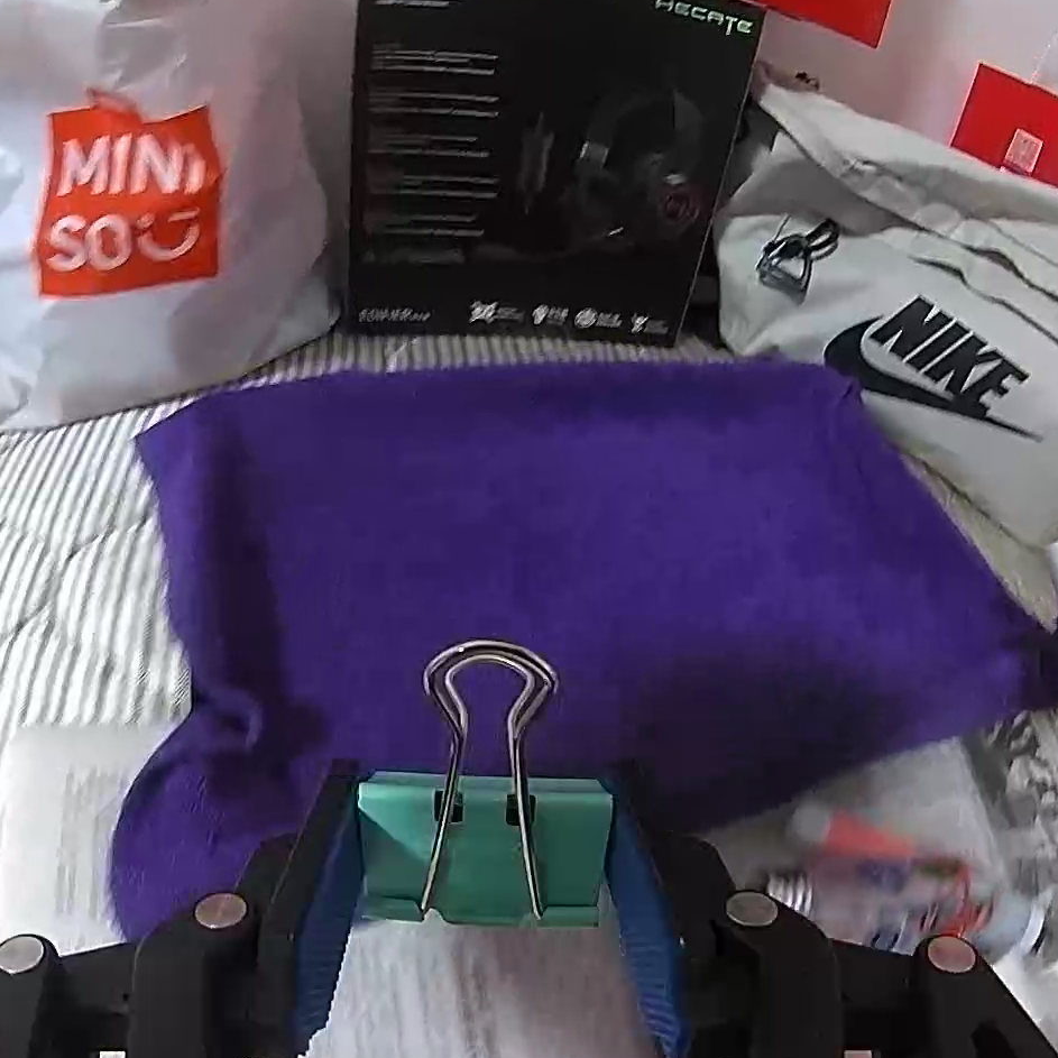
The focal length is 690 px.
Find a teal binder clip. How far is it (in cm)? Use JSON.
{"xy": [478, 851], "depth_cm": 10.7}
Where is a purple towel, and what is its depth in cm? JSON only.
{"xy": [759, 612], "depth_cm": 27.0}
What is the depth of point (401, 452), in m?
0.300
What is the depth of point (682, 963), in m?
0.066
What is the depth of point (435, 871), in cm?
10.6
